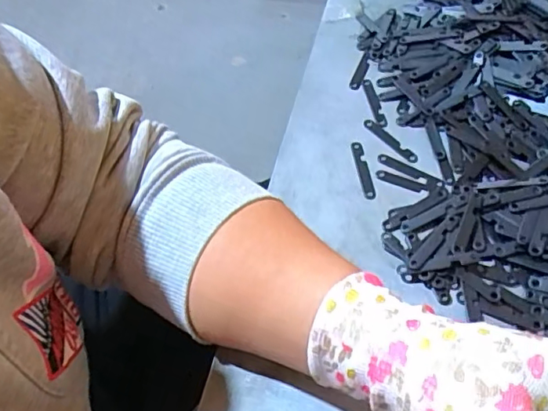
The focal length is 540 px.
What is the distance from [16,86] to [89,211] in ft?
0.26

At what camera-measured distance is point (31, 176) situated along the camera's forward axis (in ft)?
0.92

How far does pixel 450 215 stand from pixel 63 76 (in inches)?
10.20

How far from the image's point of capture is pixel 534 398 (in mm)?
205

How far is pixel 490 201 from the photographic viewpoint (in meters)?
0.37

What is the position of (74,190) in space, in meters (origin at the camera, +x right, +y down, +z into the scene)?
(-0.109, -0.008, 0.297)

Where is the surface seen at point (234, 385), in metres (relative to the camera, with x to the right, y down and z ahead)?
(-0.023, 0.106, 0.317)

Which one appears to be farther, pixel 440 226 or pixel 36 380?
pixel 440 226

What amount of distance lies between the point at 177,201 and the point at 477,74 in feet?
0.88

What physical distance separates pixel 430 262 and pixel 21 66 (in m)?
0.26

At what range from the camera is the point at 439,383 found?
214 mm

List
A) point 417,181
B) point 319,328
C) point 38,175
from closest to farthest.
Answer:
point 319,328
point 38,175
point 417,181

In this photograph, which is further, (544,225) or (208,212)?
(544,225)

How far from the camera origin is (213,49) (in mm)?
1771

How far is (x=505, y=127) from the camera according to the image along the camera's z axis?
1.342 feet

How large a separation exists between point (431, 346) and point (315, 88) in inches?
10.60

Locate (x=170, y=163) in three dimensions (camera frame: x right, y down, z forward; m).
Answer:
(-0.062, -0.025, 0.326)

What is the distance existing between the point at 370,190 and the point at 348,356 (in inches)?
6.64

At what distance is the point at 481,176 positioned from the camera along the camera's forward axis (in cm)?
39.0

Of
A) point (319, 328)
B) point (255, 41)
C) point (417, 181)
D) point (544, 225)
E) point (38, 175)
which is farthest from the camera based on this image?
point (255, 41)

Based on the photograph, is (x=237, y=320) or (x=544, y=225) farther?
(x=544, y=225)

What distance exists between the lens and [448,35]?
0.46 metres

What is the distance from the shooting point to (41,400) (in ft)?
0.89
